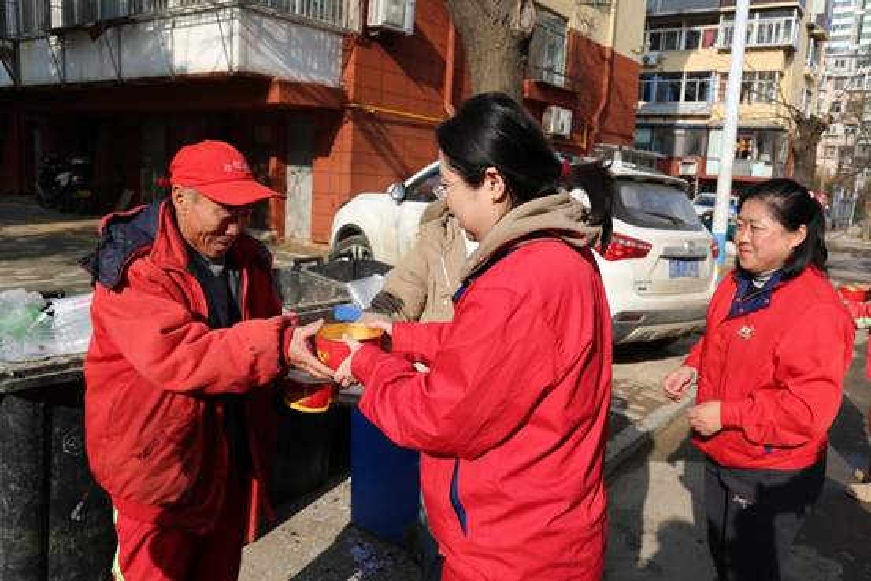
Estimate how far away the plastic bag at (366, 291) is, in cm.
404.7
